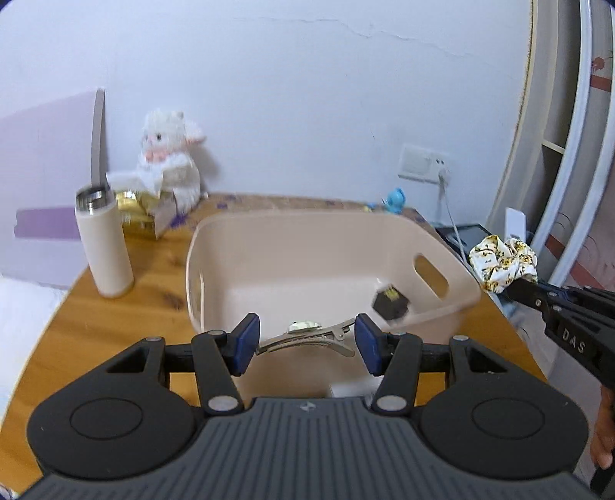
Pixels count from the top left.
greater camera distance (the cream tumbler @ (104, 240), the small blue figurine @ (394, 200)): the small blue figurine
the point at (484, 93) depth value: 0.607 m
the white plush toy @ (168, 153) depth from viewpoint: 0.523 m
